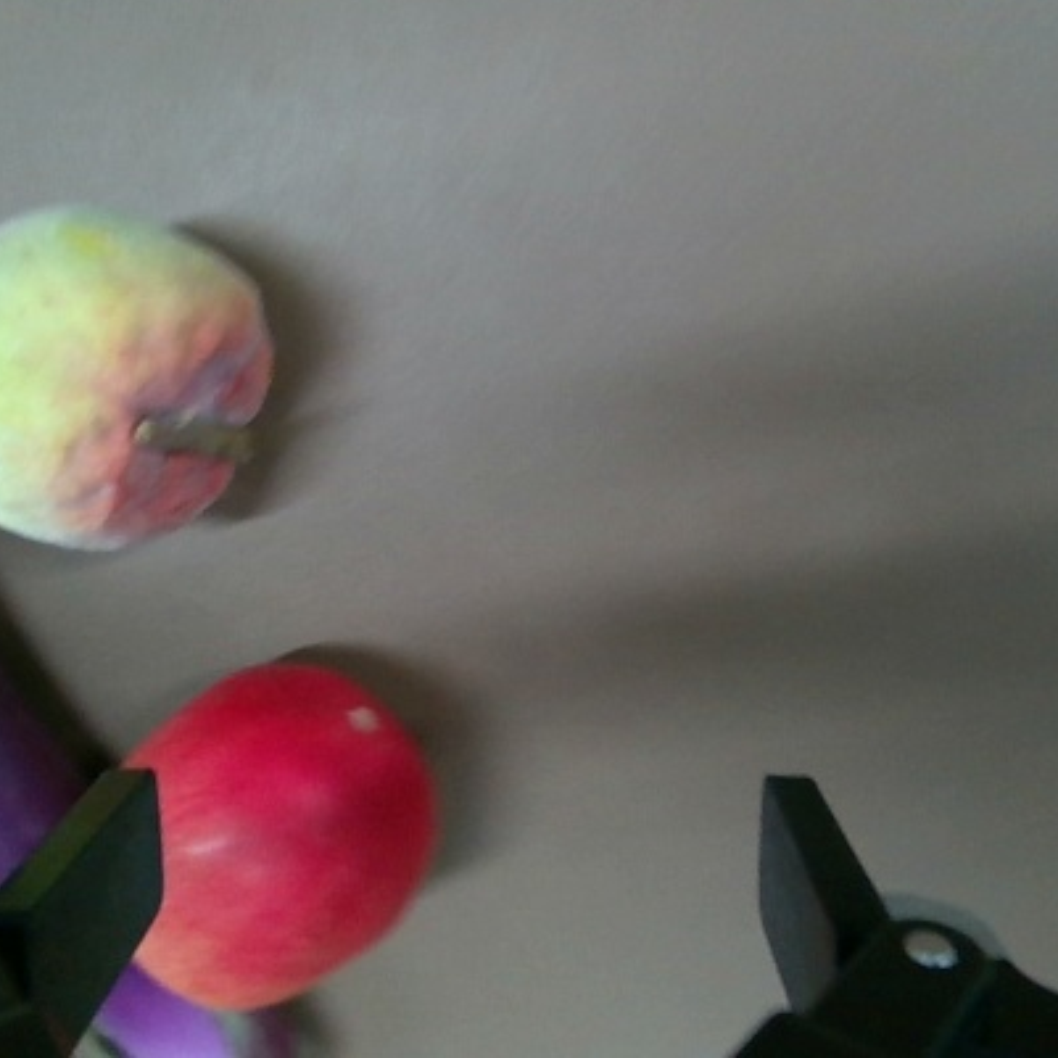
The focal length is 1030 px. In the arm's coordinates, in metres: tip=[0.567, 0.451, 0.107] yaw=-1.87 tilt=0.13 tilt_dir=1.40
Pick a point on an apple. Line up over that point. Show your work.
Apple: at (283, 832)
Spot straight below the gripper: (546, 597)
Gap right in the image ≈ -0.051 m
Gap up in the image ≈ -0.036 m
Image right, in the arm's axes = (cos(yaw), sin(yaw)) = (cos(-1.87), sin(-1.87)) = (-0.295, -0.956)
Image up, in the arm's axes = (-sin(yaw), cos(yaw)) = (0.956, -0.295)
Move = gap right × image right + gap up × image up = -0.051 × (-0.295, -0.956) + (-0.036) × (0.956, -0.295) = (-0.019, 0.059) m
New position = tip + move = (0.567, 0.451) + (-0.019, 0.059) = (0.548, 0.510) m
Distance to move = √((-0.019)² + 0.059²) = 0.062 m
Lined up to begin with (within 0.02 m)? 0.062 ≥ 0.02, so no
